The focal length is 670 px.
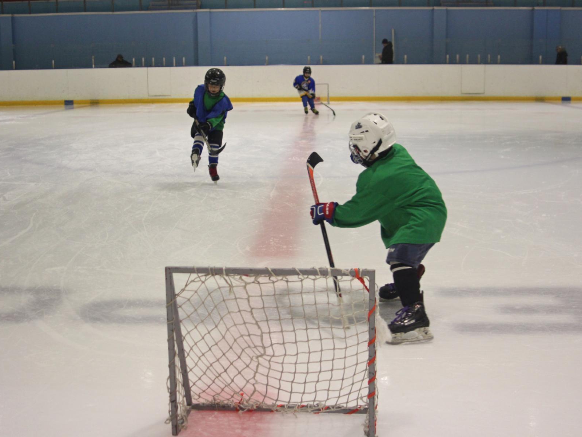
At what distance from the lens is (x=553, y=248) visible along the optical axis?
148 inches

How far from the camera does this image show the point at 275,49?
56.5 feet

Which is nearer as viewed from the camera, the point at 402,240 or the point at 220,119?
the point at 402,240

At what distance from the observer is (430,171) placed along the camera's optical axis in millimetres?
6128

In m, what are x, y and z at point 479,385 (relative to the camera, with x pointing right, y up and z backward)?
(0.62, -0.54, -2.18)

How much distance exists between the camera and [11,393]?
2.15m

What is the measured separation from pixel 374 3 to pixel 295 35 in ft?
7.53

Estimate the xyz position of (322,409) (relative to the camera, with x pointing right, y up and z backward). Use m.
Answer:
(0.09, -0.57, -2.01)

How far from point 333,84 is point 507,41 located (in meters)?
4.78

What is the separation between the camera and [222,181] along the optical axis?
584cm

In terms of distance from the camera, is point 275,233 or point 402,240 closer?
point 402,240

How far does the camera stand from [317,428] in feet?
6.42

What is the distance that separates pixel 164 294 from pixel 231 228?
1.17m

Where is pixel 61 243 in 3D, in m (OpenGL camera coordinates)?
(-1.38, -0.15, -4.00)

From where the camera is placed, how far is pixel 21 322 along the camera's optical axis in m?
2.78

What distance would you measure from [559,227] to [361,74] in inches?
440

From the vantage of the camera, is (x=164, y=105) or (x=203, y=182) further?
(x=164, y=105)

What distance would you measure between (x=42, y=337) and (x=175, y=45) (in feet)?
52.6

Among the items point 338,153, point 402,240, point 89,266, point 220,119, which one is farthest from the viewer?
point 338,153

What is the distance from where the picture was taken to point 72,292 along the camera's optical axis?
316 cm

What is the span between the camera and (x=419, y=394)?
7.00 ft

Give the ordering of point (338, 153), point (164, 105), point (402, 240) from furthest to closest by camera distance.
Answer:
point (164, 105), point (338, 153), point (402, 240)

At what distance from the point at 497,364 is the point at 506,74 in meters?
13.4
